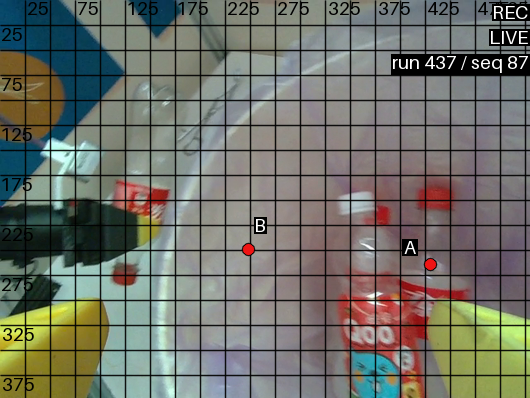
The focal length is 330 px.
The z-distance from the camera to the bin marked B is 25 centimetres.
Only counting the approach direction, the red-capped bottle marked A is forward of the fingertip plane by 16 centimetres.
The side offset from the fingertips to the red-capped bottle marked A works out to 14 centimetres right.
